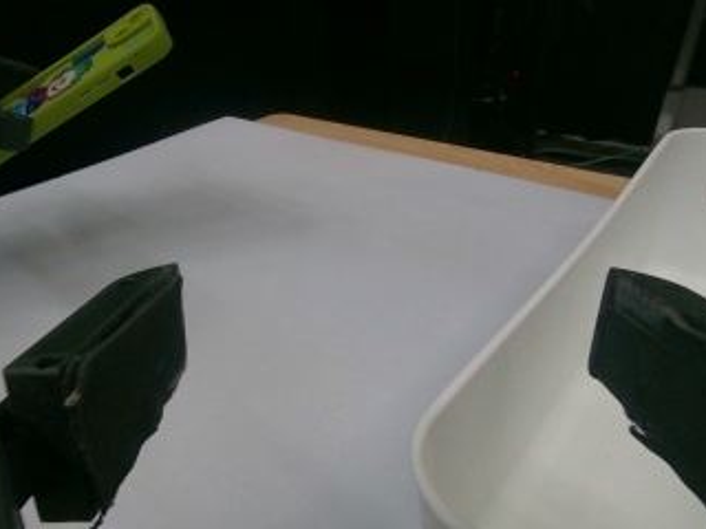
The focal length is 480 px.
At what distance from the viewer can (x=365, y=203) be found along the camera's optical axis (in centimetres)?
43.1

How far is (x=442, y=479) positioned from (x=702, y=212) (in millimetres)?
252

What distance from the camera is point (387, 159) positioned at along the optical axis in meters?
0.513

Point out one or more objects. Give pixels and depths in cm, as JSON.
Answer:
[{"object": "phone", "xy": [82, 71], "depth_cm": 30.9}]

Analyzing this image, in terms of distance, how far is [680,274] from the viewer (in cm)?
30.3

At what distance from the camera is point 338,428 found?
234 millimetres

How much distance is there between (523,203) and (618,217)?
0.686ft

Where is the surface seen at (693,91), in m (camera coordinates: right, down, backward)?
(0.982, -0.500, -1.400)

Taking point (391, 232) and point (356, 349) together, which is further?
point (391, 232)

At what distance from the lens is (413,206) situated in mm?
422

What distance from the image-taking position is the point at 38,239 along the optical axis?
417 millimetres

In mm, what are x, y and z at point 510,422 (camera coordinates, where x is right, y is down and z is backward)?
(57, 58, -176)

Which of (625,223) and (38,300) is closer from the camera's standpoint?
(625,223)

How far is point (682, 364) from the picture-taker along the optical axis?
0.074 metres

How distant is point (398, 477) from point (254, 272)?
19.0cm

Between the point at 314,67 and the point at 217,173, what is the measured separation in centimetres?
114.1

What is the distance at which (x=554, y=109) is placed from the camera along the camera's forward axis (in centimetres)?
211.1

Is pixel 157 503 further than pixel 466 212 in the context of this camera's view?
No
